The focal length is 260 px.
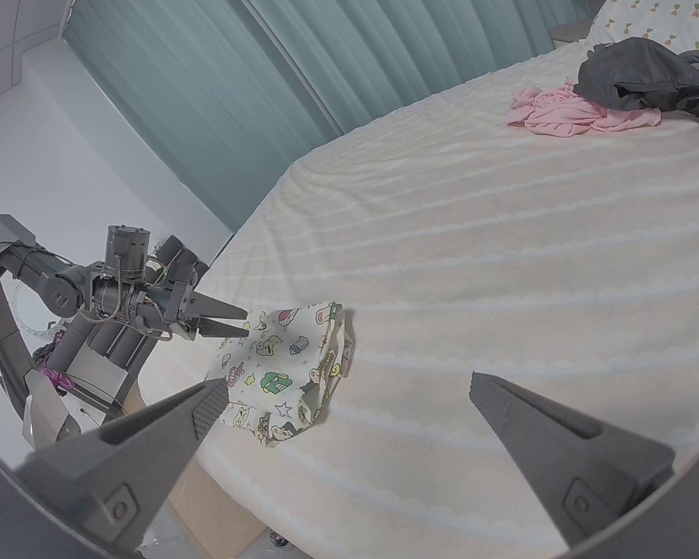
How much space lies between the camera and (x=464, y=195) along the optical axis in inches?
17.59

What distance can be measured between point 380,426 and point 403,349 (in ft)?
0.324

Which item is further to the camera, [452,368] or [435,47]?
[435,47]

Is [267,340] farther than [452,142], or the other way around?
[452,142]

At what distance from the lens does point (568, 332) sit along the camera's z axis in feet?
0.726

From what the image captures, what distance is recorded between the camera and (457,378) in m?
0.266

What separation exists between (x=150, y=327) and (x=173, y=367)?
0.493 m

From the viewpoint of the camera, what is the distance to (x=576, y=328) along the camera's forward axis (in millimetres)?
218

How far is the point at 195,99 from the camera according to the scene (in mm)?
1453

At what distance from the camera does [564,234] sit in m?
0.282

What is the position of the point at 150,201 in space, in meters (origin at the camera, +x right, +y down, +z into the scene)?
(-1.804, -0.667, 1.911)

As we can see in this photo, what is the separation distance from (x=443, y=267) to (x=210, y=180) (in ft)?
7.763

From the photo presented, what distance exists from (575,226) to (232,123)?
2.044m

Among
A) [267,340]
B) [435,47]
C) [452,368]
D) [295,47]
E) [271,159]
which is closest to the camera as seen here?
[452,368]

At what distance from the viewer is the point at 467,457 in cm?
21.1

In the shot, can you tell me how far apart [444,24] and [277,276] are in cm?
140.6

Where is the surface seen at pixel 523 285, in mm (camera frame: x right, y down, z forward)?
(213, 10, 283)

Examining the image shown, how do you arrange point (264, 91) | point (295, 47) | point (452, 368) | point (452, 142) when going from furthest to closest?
point (264, 91) → point (295, 47) → point (452, 142) → point (452, 368)

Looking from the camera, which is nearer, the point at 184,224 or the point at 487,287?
the point at 487,287

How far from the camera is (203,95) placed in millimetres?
1421

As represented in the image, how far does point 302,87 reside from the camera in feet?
4.199

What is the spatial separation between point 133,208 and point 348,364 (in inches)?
98.29

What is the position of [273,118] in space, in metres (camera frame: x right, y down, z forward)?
(-0.513, -1.068, 1.497)
